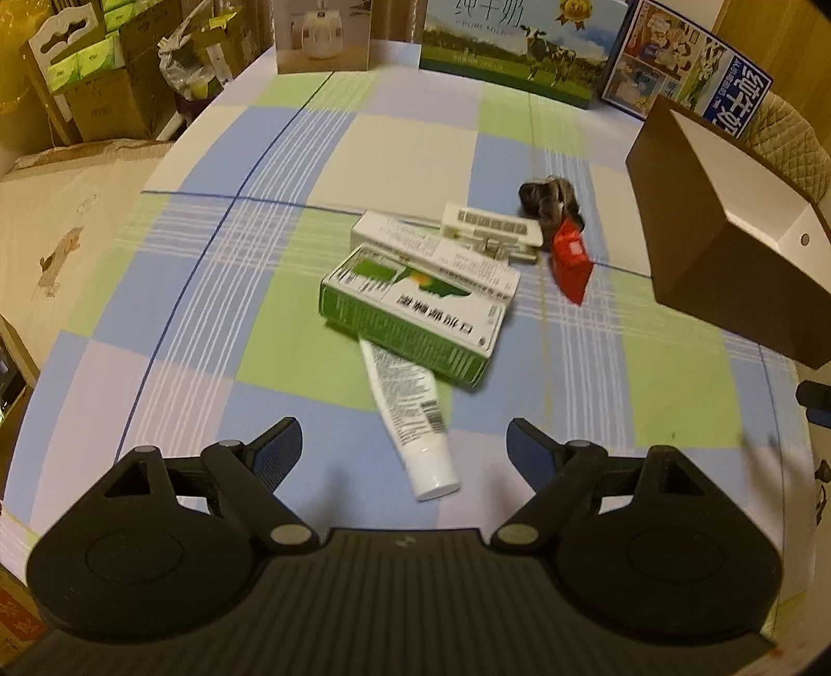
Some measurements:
Q: What horizontal direction, left or right, takes the white tube to the blue printed carton at pixel (686,61) in this picture?
A: right
Q: In this photo, which way must the white carton at pixel (442,250) travel vertically to reach the appliance box at pixel (323,37): up or down?
A: up
Q: To place the blue printed carton at pixel (686,61) at the white tube, would a person move it down or up in the picture?
A: down
Q: relative to the dark hair scrunchie, is the blue printed carton at pixel (686,61) left or right in the picture?
A: right
Q: I need the white plastic clip at the blue printed carton at pixel (686,61). Do I move it left or right in the picture?
A: right
